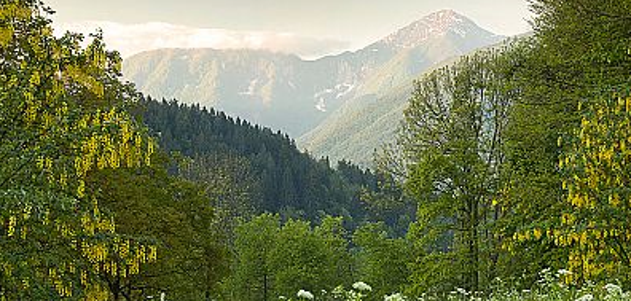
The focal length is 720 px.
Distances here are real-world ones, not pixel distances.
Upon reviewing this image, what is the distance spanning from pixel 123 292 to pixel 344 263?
47457mm

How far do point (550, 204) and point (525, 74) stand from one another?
4.68m

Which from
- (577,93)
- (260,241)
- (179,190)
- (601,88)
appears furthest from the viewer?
(260,241)

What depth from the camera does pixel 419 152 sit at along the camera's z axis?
3442 cm

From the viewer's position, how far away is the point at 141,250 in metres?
15.2

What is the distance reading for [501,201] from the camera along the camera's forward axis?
2197cm

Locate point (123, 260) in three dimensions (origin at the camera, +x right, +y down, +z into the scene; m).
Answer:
(-4.51, 2.58, 16.67)

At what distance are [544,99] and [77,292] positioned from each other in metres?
16.2

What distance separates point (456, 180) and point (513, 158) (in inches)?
351

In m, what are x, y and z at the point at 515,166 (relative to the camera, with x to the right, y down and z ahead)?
(6.05, 0.47, 22.63)

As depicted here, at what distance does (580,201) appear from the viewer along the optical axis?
15.1 meters

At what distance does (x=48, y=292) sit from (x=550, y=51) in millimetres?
17676

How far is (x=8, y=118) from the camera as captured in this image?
41.8 feet

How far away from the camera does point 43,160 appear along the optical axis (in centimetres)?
1255

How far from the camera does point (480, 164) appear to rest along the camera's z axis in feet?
102

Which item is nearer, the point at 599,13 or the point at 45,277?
the point at 45,277

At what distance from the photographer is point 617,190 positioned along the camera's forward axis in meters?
14.6

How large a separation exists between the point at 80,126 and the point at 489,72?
85.3ft

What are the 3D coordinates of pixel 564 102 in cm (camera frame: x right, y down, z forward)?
(692, -135, 2081)

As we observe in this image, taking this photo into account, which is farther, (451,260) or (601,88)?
(451,260)

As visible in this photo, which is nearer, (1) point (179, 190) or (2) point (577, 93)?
(2) point (577, 93)

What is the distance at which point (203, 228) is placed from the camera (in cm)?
2786

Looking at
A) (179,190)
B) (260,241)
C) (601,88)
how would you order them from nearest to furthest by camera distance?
1. (601,88)
2. (179,190)
3. (260,241)
